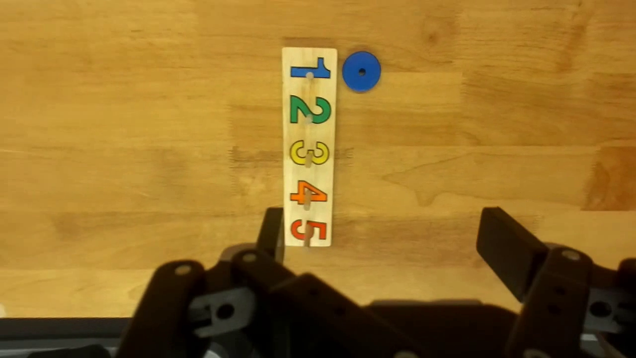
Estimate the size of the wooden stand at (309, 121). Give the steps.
Actual span ≈ 22.2 cm
Opposite edges: (309, 47), (309, 246)
Span in pixels = 246 - 47 = 199 px
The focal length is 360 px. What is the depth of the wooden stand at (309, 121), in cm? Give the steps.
Depth = focal length * actual span / span in pixels = 360 * 22.2 / 199 = 40.2 cm
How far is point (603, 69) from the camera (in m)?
0.369
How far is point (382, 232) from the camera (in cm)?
43.2
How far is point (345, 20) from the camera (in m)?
0.357
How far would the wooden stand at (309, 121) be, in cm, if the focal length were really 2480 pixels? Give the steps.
Depth = focal length * actual span / span in pixels = 2480 * 22.2 / 199 = 276.7 cm
